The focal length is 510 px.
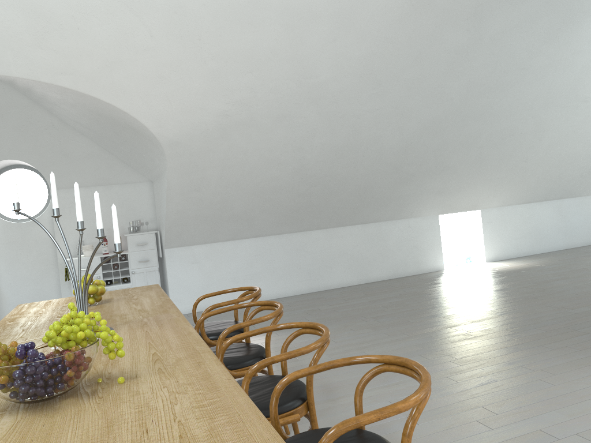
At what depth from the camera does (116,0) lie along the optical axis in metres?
3.98

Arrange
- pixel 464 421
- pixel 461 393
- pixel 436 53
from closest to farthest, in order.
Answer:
pixel 464 421
pixel 461 393
pixel 436 53

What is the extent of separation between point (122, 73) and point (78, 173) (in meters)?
2.96

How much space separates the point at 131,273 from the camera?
6.90 meters

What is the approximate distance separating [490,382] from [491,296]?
109 inches

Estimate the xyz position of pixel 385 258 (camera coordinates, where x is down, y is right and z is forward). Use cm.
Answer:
(81, 141, 800)

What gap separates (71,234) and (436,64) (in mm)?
5280

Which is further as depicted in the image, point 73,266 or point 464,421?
point 464,421

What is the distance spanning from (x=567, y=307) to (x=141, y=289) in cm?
414

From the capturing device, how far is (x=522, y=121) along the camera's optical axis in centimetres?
693

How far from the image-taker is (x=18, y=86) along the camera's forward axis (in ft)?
17.1

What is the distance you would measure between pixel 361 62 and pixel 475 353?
9.79 ft

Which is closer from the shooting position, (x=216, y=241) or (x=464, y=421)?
(x=464, y=421)

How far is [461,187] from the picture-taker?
25.8 ft

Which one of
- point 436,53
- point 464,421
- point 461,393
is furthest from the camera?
point 436,53

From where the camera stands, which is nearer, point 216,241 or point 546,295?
point 546,295

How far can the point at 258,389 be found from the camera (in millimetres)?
2368

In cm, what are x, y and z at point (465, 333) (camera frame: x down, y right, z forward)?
(115, 154, 462)

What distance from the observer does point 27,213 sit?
38389 millimetres

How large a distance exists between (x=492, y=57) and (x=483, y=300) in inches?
108

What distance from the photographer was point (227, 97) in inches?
200

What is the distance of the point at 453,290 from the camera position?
6617mm

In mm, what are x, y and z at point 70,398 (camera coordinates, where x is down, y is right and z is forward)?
(598, -701, 1591)
